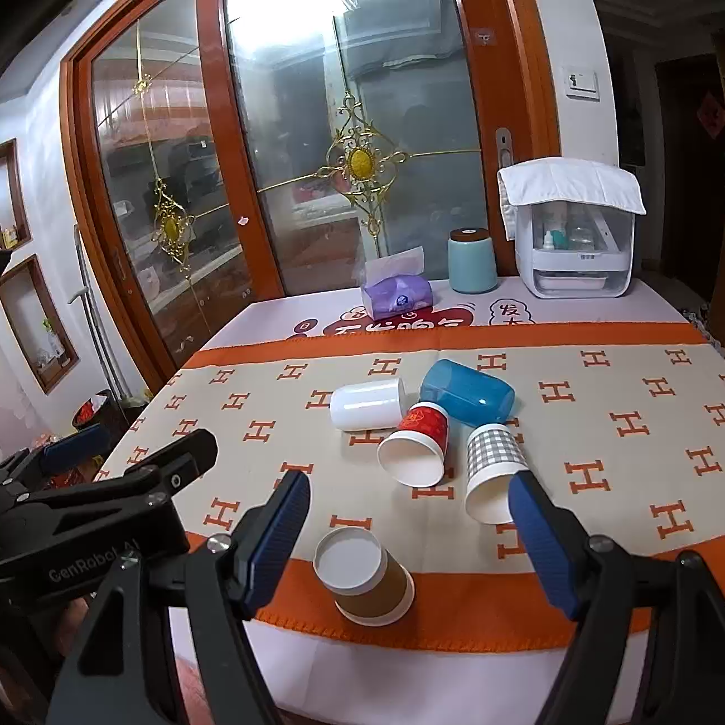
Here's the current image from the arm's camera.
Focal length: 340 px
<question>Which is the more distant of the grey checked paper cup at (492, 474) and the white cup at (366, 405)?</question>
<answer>the white cup</answer>
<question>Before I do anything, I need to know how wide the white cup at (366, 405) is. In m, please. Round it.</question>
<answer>0.06 m</answer>
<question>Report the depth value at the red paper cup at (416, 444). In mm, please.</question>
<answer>339 mm</answer>
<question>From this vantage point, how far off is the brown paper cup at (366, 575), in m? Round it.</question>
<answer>0.21 m</answer>
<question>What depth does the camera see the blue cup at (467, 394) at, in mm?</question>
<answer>401 mm</answer>
